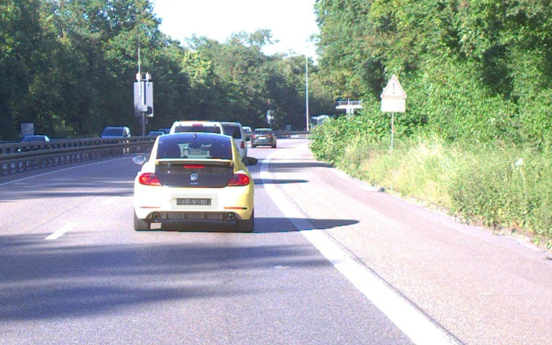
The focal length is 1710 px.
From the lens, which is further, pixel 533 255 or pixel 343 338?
pixel 533 255

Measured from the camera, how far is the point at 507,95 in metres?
48.2

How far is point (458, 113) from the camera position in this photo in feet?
202

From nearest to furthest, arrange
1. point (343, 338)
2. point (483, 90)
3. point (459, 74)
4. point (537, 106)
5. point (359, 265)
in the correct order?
point (343, 338) → point (359, 265) → point (537, 106) → point (483, 90) → point (459, 74)

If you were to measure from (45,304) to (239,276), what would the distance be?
351 cm

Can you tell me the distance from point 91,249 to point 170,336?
872 cm

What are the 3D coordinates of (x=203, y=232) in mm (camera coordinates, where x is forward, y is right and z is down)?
(24933, -1050, 866)

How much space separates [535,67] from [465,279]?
93.3 feet

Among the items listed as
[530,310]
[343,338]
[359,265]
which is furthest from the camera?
[359,265]

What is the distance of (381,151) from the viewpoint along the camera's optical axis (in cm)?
5496

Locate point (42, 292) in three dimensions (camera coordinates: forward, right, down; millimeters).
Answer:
(15666, -2143, 1094)

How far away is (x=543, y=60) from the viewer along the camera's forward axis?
42.9 m

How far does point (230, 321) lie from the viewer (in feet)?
44.3

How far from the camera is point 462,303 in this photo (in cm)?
1519

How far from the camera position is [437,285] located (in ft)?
55.9

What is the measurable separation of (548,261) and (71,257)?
18.3 ft

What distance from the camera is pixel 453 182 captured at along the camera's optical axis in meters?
35.0

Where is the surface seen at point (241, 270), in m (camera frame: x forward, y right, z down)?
(18.60, -0.38, 1.05)

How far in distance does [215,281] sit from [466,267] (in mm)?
3585

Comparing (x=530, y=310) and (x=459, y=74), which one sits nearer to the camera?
(x=530, y=310)

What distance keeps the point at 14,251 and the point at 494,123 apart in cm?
3132

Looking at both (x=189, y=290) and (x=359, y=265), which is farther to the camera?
(x=359, y=265)

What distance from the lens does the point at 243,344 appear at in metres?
12.1
